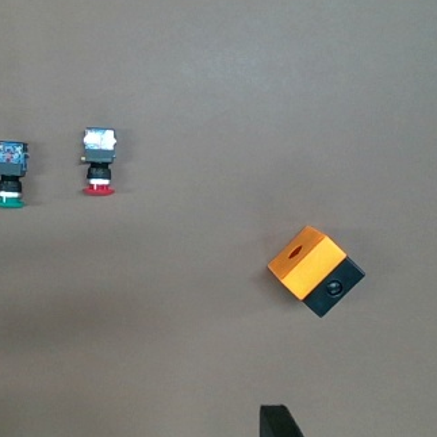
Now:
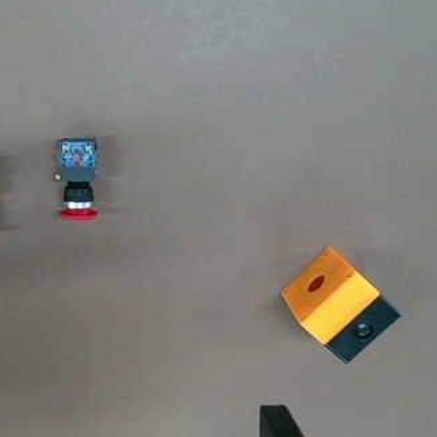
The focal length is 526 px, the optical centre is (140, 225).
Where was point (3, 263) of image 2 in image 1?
[33, 233]
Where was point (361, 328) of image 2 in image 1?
[332, 286]
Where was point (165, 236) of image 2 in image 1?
[170, 213]
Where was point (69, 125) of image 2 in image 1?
[94, 118]
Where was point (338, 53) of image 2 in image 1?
[310, 65]
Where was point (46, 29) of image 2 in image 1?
[79, 42]
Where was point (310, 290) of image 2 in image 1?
[290, 257]
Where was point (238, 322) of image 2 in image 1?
[231, 291]
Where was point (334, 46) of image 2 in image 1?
[307, 60]
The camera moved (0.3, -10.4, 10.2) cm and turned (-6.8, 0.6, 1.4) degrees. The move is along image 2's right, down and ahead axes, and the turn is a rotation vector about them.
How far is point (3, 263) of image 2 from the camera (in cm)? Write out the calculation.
In image 1: (33, 233)
Lens distortion: small
With the camera's turn undone = (33, 233) rotated by (6.8, -0.6, -1.4) degrees = (26, 173)
Shift in y = 173 - 263 = -90 px
Pixels from centre = 173 - 225 = -52 px
Depth = (focal length × move down - pixels from centre × move ahead) / shift = (526 × (-10.4) - (-52) × 10.2) / (-90) = (-5470.4 - (-530.4)) / (-90) = -4940 / (-90) = 54.9 cm
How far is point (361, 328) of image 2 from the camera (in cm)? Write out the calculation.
In image 1: (332, 286)
Lens distortion: small
With the camera's turn undone = (332, 286) rotated by (6.8, -0.6, -1.4) degrees = (325, 219)
Shift in y = 219 - 328 = -109 px
Pixels from centre = 219 - 225 = -6 px
Depth = (focal length × move down - pixels from centre × move ahead) / shift = (526 × (-10.4) - (-6) × 10.2) / (-109) = (-5470.4 - (-61.2)) / (-109) = -5409.2 / (-109) = 49.6 cm
